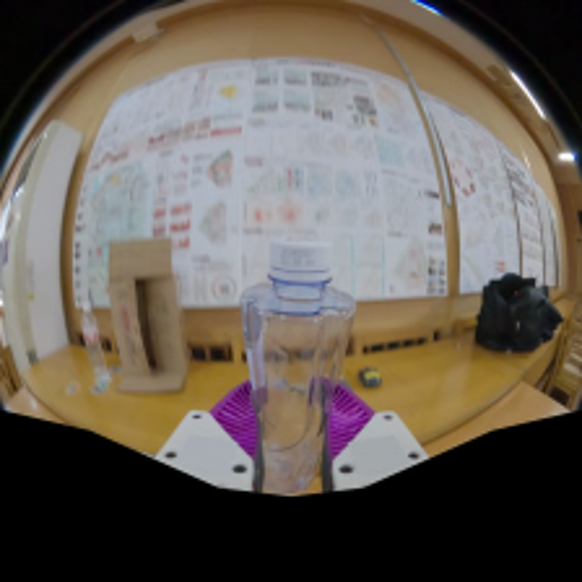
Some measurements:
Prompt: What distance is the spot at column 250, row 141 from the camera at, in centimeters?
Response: 68.5 cm

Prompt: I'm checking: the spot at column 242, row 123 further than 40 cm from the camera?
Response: Yes

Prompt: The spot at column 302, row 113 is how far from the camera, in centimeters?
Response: 68.7 cm

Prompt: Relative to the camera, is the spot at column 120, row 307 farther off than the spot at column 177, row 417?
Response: Yes

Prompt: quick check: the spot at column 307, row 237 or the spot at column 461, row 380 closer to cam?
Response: The spot at column 461, row 380

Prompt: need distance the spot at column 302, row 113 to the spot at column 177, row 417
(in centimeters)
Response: 106.2 cm

